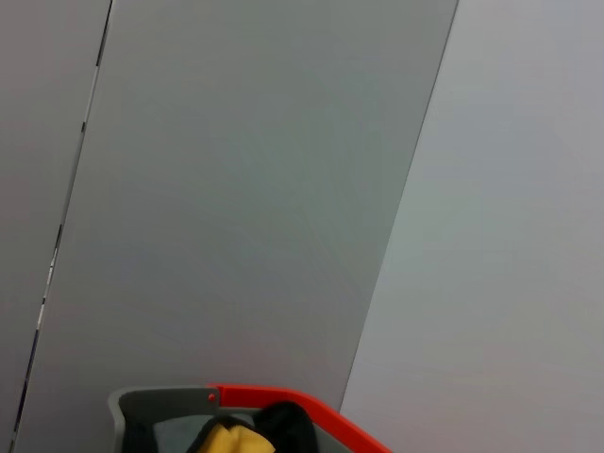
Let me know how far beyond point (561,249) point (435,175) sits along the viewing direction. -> 6.3 inches.
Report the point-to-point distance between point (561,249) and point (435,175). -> Somewhere around 7.9 inches.
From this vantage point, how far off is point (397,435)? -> 27.1 inches from the camera.
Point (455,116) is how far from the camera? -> About 28.1 inches.
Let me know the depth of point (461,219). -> Looks like 26.4 inches.
